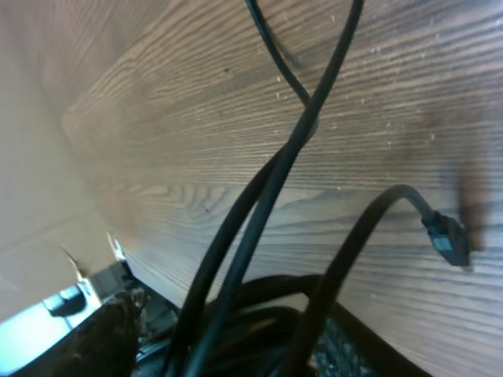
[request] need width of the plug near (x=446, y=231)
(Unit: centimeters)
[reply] 1.7cm
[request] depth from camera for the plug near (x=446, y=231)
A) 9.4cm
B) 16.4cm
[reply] B
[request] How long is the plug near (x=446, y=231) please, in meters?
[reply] 0.027m
